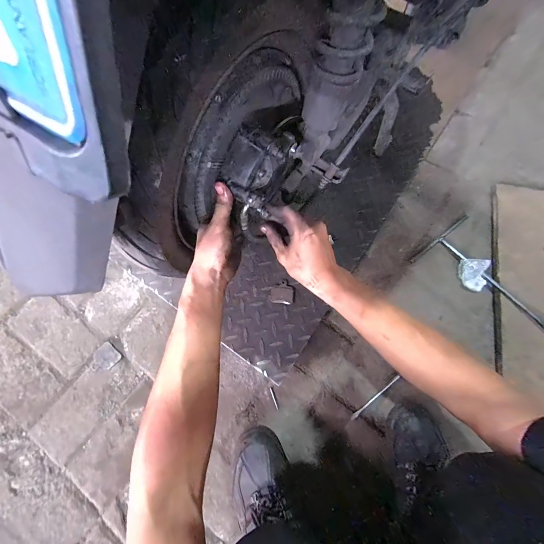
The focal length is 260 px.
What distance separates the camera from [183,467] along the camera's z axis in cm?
23.6

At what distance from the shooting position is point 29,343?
1.831 feet

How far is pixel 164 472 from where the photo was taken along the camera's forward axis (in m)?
0.22

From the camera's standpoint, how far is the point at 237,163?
303 millimetres

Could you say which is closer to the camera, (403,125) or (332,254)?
(332,254)

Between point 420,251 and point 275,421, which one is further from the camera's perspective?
point 420,251

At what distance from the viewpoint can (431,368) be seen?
30.1cm

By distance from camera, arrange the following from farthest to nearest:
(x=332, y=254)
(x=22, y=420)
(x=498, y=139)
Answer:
(x=498, y=139) > (x=22, y=420) > (x=332, y=254)

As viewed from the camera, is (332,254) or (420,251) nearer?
(332,254)

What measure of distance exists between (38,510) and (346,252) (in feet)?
2.58

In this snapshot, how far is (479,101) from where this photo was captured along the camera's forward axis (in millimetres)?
754

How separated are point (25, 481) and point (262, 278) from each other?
1.927ft

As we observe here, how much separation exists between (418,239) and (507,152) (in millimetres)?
419

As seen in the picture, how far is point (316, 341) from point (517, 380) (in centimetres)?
39.6

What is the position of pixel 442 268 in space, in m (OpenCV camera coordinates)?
(0.400, -0.008, 0.619)

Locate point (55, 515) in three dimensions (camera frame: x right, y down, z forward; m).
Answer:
(-0.390, 0.439, 0.476)

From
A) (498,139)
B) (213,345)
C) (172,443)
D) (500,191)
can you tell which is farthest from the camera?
(498,139)

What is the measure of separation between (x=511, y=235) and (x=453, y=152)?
277mm

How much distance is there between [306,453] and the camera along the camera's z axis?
50.7cm

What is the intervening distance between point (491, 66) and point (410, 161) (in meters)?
0.53

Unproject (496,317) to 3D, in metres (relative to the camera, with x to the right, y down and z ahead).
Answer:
(0.492, 0.101, 0.580)

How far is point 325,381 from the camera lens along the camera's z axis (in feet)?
1.81

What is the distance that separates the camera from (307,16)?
0.26 metres
